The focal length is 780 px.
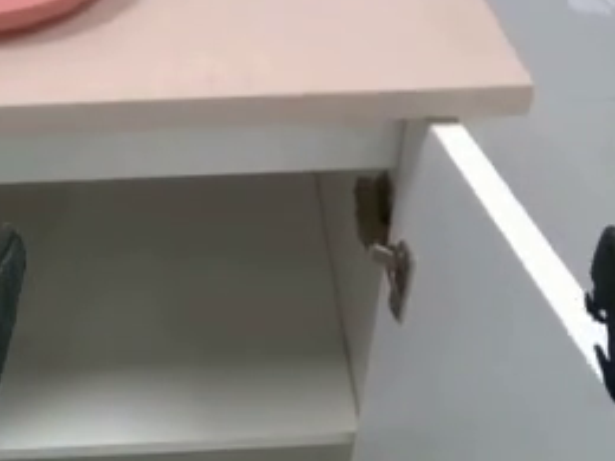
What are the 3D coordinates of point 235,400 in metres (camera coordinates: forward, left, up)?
(0.662, 0.064, -0.148)

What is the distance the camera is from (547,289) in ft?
1.021

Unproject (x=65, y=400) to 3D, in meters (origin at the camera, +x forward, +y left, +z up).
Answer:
(0.658, 0.212, -0.149)

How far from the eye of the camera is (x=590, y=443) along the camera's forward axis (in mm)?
286

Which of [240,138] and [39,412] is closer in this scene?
[240,138]

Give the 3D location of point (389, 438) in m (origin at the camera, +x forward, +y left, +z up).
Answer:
(0.547, -0.056, -0.148)

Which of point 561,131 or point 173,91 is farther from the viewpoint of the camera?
point 561,131

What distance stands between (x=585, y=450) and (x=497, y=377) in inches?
2.77

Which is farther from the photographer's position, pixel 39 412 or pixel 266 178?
pixel 266 178

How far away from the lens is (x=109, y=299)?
738mm

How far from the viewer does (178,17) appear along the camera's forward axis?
1.396 ft

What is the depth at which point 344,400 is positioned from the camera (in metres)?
0.665

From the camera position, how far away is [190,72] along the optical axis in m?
0.382

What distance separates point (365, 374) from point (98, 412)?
23.3 centimetres

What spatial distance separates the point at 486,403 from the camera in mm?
373

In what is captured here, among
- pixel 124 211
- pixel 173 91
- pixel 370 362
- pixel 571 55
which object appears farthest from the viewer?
pixel 571 55

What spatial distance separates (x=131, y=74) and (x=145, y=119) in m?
0.027

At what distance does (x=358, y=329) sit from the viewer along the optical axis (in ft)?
2.044

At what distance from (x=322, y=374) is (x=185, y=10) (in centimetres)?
36.4

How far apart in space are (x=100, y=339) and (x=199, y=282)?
111mm

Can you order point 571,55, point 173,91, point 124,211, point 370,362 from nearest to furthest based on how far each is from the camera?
point 173,91 → point 370,362 → point 124,211 → point 571,55

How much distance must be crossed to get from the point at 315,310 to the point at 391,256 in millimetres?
269

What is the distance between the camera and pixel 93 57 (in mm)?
390
